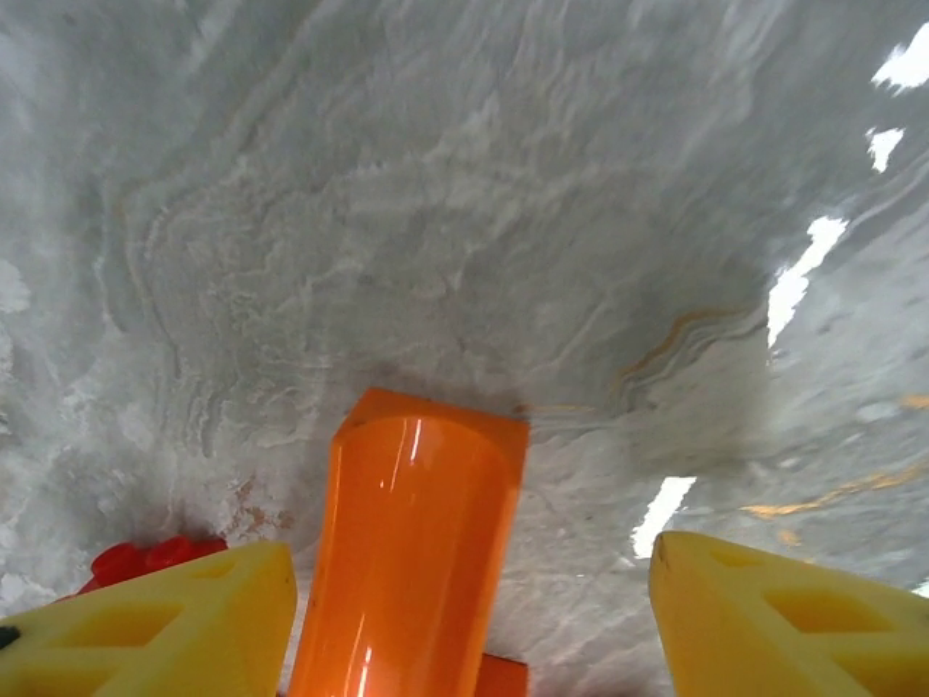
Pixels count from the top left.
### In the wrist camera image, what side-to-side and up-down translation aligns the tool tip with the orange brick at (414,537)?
Left 10 millimeters, up 3 millimeters

